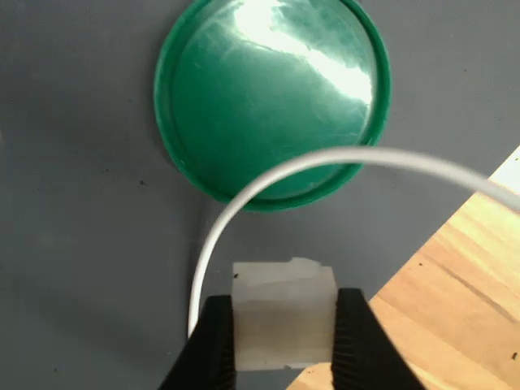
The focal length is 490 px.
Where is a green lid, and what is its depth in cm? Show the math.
Position in the image: (266, 81)
Edges: (158, 122), (379, 36)
Apparent span = √((379 − 158)² + (122 − 36)²) = 237 px
Physical span ≈ 8.2 cm
Distance from the camera = focal length × physical span / apparent span = 490 × 8.2 / 237 = 17.0 cm
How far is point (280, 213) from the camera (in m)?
0.195
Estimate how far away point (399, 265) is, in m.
0.207
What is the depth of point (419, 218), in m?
0.200
